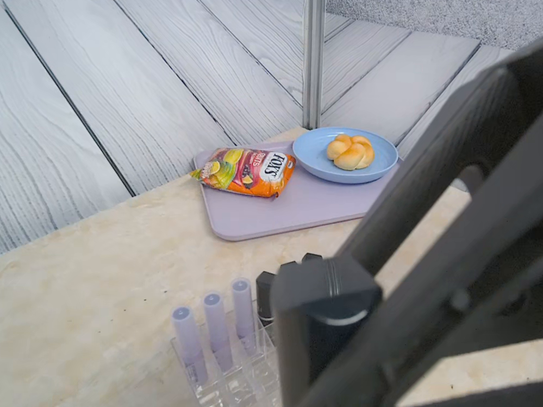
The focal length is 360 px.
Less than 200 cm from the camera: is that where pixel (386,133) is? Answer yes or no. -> Yes
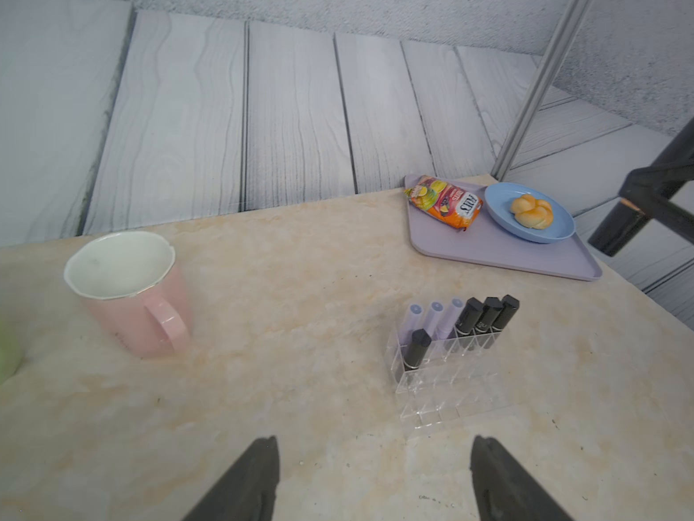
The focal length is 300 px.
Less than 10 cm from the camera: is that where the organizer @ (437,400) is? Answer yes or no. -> No
